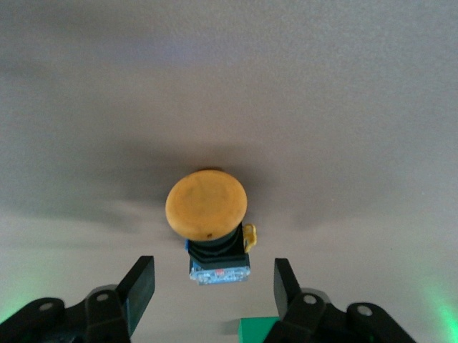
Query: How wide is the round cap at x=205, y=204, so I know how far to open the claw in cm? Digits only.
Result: 3.8
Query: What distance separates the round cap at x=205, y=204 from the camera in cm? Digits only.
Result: 12.5
